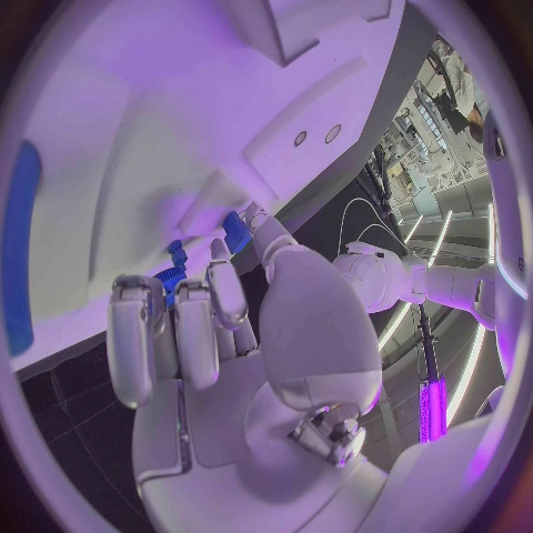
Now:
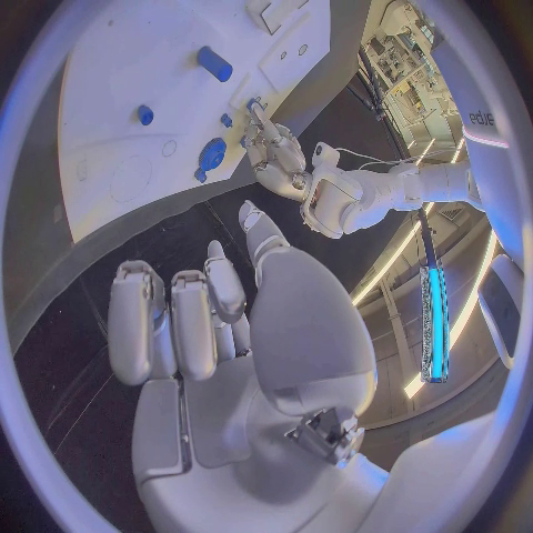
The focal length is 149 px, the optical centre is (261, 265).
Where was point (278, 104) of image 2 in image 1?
[277, 210]
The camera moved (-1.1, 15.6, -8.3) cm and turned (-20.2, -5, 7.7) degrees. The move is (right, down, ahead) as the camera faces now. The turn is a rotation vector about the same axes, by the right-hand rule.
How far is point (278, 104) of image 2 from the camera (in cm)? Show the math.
Same point in image 1: (277, 210)
Lens distortion: too large to triangulate
Estimated depth ≈ 28.0 cm
